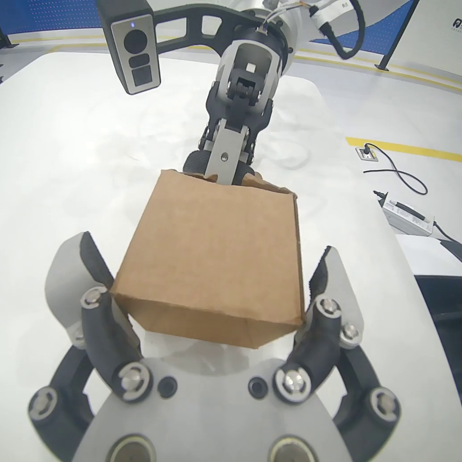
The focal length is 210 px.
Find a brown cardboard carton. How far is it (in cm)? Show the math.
Pixel: (211, 267)
Edge pixels: (131, 241), (301, 269)
Span in the image = √((301 - 131)² + (269 - 241)²) = 172 px
True span ≈ 7.8 cm
Distance = focal length · true span / span in the image = 210 · 7.8 / 172 = 9.5 cm
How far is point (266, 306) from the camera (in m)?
0.085
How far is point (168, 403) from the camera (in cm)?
5.5
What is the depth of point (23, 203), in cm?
20.4
